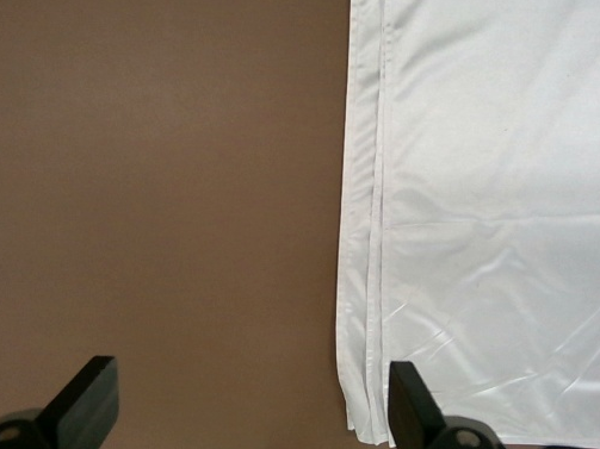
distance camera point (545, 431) 27.2 inches.
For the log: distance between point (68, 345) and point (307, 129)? 18.2 inches.
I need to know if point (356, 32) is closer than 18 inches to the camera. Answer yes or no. No.
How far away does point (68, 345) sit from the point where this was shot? 26.0 inches.
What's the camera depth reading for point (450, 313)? 25.8 inches.
